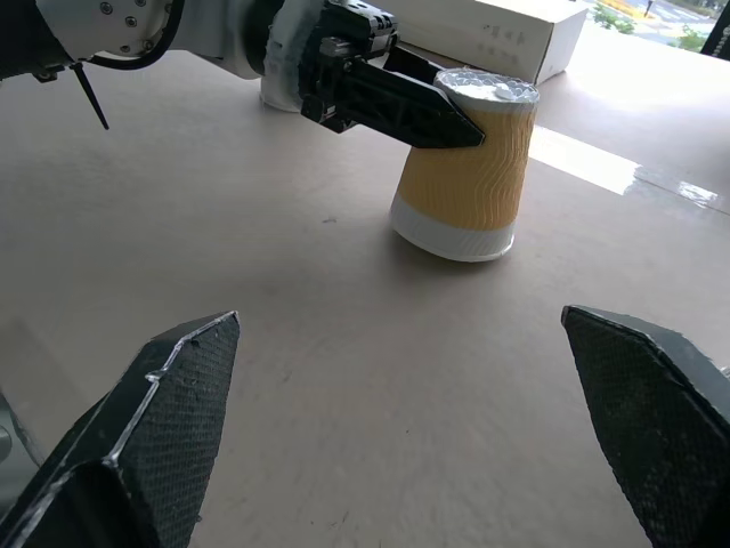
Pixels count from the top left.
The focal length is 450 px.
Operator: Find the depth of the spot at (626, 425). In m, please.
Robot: Roughly 0.077 meters
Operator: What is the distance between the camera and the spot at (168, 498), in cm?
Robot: Roughly 6.6 centimeters
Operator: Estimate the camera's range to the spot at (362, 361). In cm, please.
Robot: Roughly 20.2 centimeters
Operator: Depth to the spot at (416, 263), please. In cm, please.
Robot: Roughly 25.2 centimeters
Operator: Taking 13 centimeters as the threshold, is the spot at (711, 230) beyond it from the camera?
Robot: Yes
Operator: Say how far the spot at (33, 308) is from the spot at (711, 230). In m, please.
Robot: Roughly 0.389 meters
